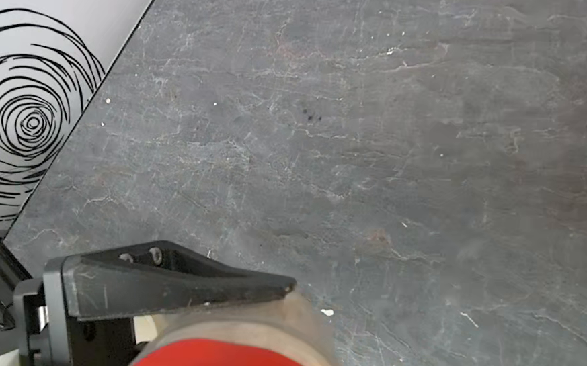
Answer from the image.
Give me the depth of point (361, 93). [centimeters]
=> About 51.3 centimeters.
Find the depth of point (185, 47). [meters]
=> About 0.634 meters.
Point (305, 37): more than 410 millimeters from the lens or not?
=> Yes.
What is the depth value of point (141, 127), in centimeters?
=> About 60.6 centimeters.
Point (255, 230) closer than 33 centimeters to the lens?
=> No.
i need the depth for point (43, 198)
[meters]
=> About 0.620 meters.
